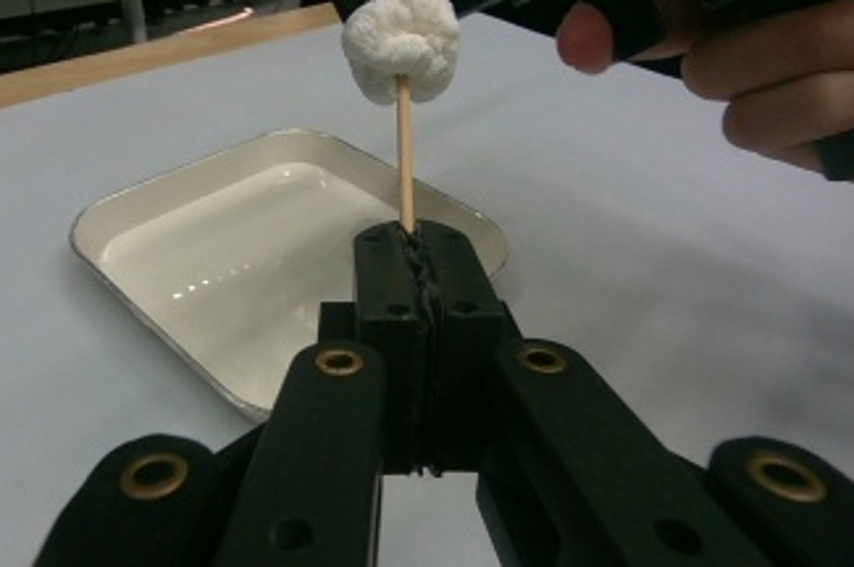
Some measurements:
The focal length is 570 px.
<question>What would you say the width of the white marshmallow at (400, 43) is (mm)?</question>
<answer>about 20 millimetres</answer>
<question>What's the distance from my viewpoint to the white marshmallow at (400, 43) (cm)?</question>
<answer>about 9.4 centimetres</answer>
